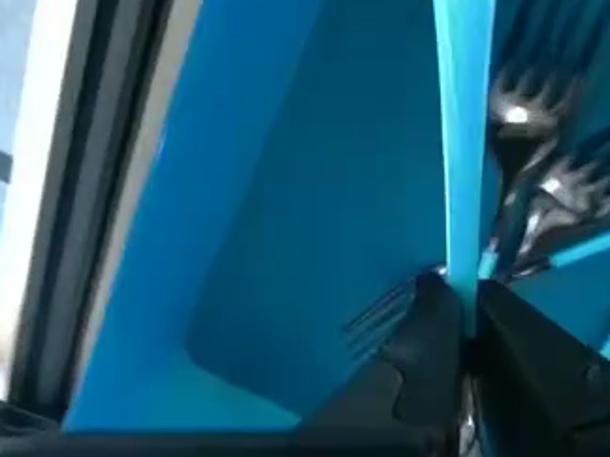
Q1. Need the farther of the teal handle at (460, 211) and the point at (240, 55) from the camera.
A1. the point at (240, 55)

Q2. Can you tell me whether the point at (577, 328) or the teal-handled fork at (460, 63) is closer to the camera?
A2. the teal-handled fork at (460, 63)

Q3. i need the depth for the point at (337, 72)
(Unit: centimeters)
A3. about 19.6 centimeters

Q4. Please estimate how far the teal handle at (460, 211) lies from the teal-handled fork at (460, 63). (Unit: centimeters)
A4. about 2.3 centimeters

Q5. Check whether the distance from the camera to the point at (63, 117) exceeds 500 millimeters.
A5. no

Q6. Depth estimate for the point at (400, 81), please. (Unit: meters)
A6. about 0.191 meters

